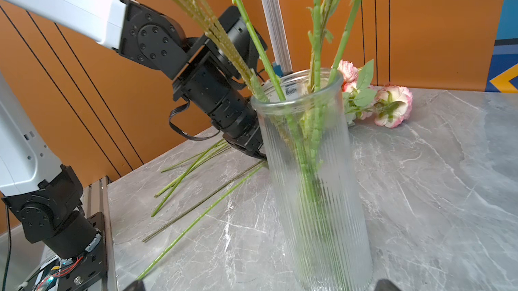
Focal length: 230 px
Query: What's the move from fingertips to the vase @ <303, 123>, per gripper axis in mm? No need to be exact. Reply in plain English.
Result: 30 millimetres right, 39 millimetres up and 84 millimetres forward in the hand's frame.
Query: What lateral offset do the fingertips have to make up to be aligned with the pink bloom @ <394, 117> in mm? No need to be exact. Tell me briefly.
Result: For the pink bloom @ <394, 117>: 257 millimetres right.
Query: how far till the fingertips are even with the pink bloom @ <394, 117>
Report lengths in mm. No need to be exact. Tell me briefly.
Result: 353 millimetres from the fingertips.
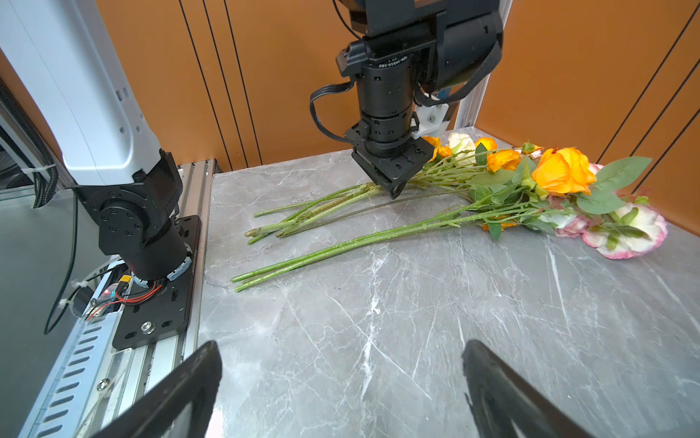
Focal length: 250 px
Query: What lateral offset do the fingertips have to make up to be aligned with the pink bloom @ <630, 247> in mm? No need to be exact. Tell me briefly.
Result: For the pink bloom @ <630, 247>: 380 millimetres right.
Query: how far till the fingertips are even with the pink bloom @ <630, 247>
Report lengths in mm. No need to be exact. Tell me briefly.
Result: 200 millimetres from the fingertips.
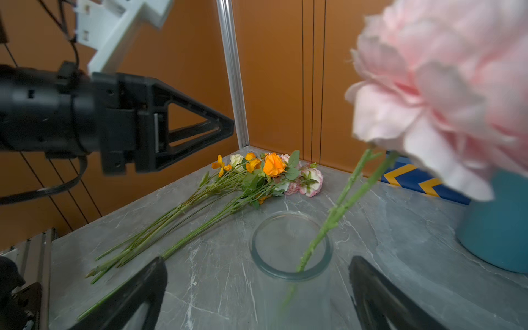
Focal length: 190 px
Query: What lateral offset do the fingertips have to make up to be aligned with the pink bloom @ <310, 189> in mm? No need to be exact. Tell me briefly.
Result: For the pink bloom @ <310, 189>: 152 millimetres right.
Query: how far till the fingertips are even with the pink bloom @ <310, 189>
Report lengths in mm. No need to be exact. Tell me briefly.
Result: 360 millimetres from the fingertips.
